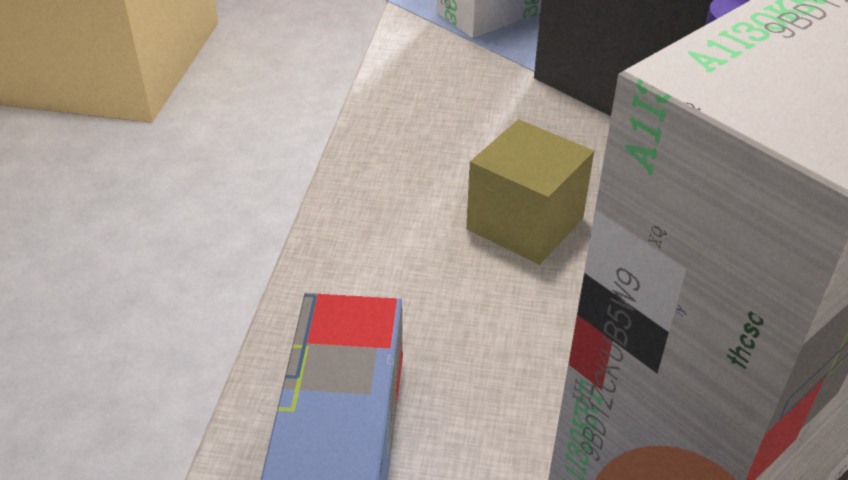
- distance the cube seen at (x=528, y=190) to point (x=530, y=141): 1.4 in
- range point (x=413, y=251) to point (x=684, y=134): 10.9 in
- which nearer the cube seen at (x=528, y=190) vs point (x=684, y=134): point (x=684, y=134)
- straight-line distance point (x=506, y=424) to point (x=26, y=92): 71.5 in
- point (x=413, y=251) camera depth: 18.1 in
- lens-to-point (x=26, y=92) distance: 76.6 in
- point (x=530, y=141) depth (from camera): 17.9 in
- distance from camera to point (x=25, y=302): 61.8 in
